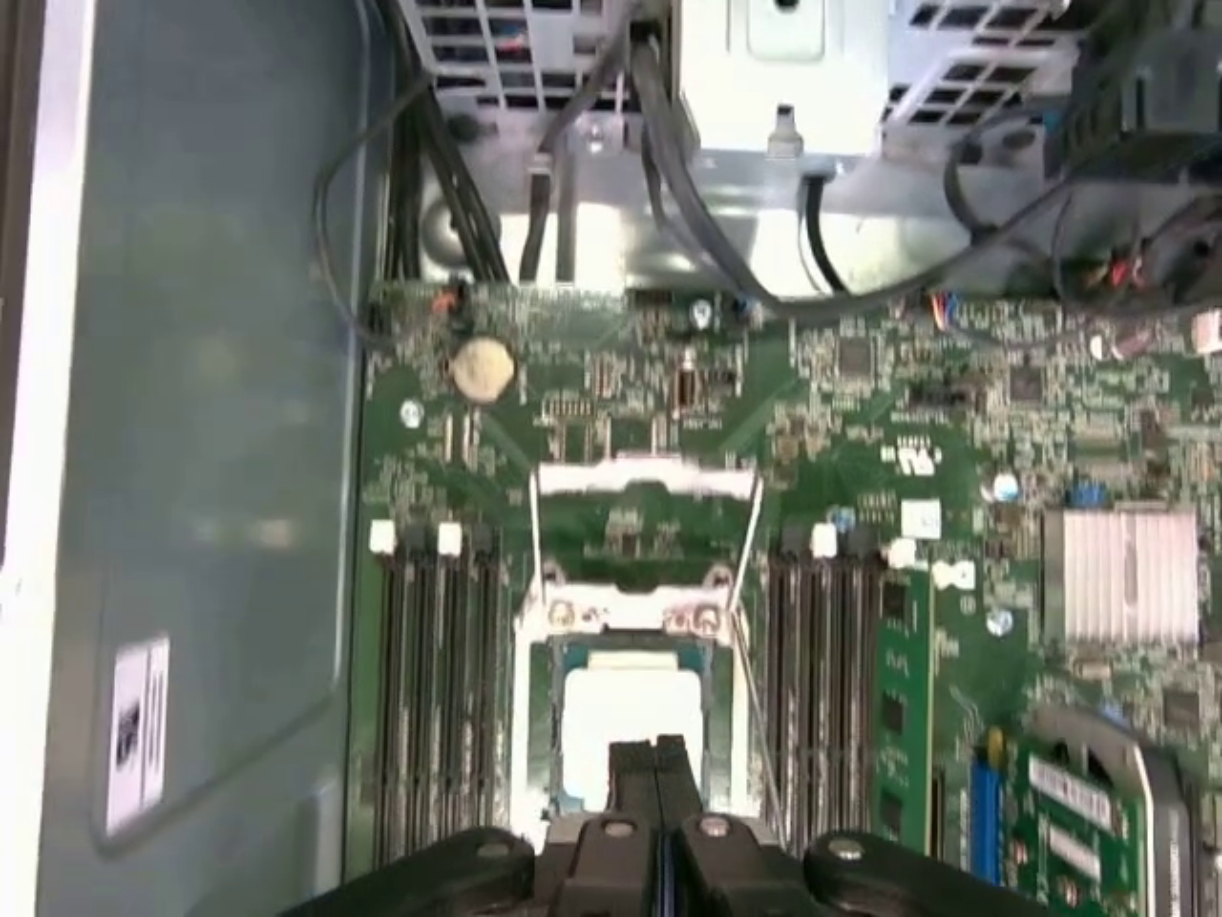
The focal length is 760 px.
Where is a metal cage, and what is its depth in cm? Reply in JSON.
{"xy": [800, 77], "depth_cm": 17.2}
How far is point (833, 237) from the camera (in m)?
0.268
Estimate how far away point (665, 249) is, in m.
0.267
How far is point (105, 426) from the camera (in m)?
0.118
